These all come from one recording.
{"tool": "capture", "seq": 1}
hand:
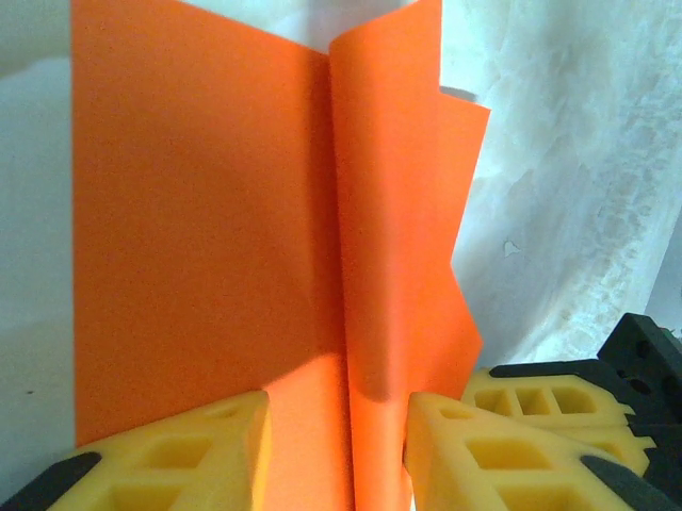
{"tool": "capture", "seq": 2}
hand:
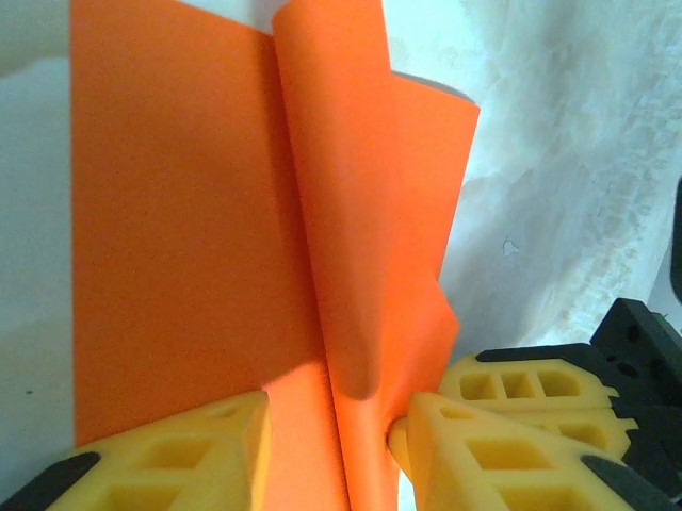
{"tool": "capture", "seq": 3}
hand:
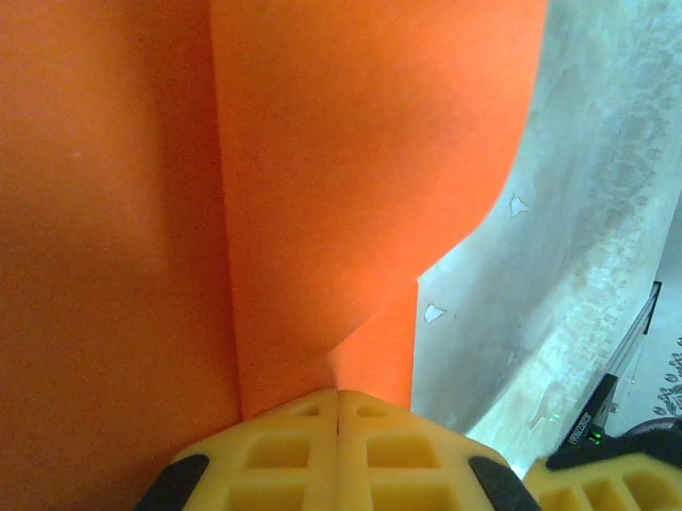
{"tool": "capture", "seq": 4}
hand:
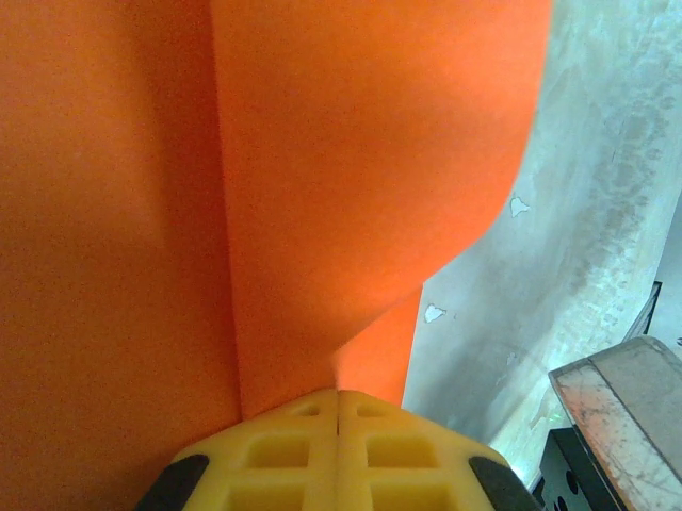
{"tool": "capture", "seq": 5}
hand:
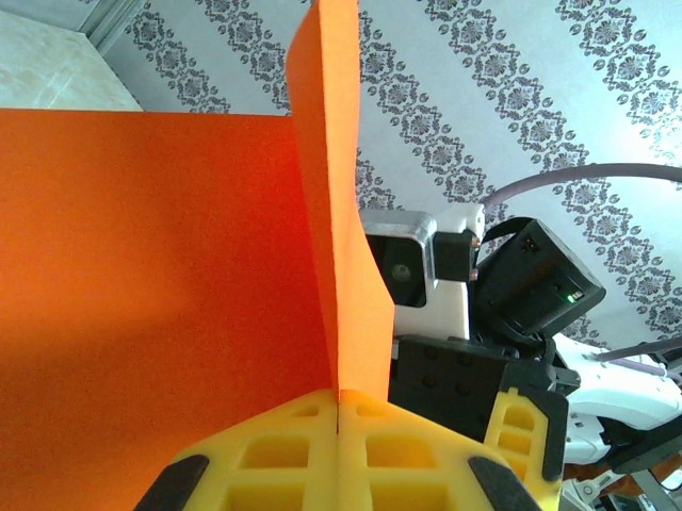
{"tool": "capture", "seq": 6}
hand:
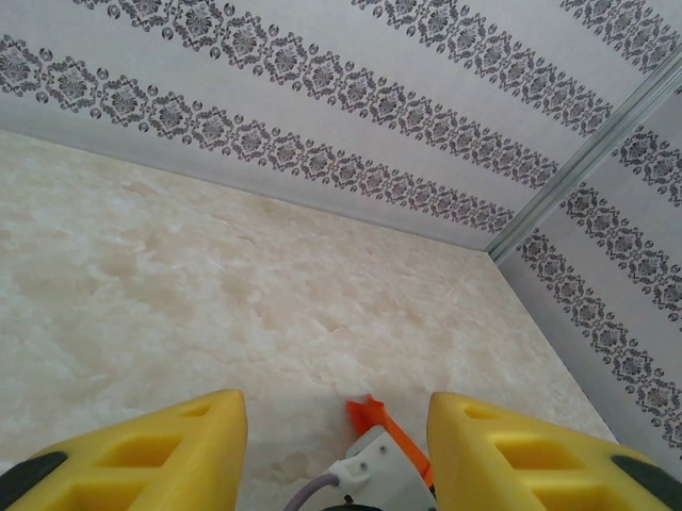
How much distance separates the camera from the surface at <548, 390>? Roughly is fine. 685 mm
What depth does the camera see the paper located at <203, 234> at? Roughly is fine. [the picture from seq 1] 71 mm
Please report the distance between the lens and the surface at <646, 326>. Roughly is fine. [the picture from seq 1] 150 mm
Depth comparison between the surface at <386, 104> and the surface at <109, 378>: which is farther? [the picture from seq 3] The surface at <386, 104>
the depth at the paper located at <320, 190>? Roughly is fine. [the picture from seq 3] 73 mm
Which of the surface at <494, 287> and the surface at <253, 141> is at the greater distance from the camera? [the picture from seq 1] The surface at <494, 287>
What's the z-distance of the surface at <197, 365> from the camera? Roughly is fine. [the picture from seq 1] 78 mm
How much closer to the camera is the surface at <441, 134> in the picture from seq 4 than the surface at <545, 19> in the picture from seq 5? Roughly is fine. 495 mm
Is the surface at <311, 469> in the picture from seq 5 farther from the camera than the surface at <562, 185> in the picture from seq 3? No
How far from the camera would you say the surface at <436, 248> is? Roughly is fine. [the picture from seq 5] 189 mm
